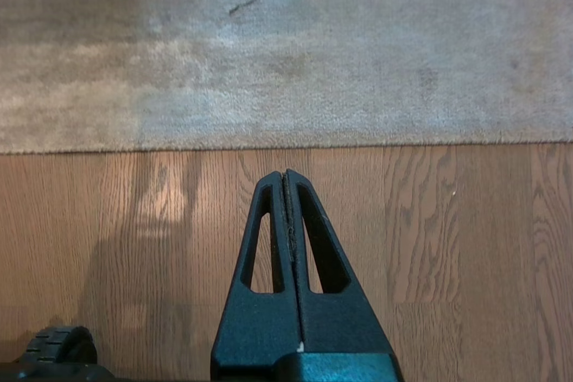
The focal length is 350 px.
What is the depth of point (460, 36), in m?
0.594
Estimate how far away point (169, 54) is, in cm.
60.8
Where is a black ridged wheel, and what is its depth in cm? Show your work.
Pixel: (61, 345)
Opposite edges: (28, 343), (94, 345)
Size in pixels = sqrt((94 - 28)^2 + (345 - 343)^2) = 66 px
Real size: about 10.0 cm
Distance = focal length * real size / size in pixels = 350 * 10.0 / 66 = 53.0 cm
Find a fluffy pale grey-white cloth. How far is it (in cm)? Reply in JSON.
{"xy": [112, 75], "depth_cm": 60.9}
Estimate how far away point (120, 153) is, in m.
0.614
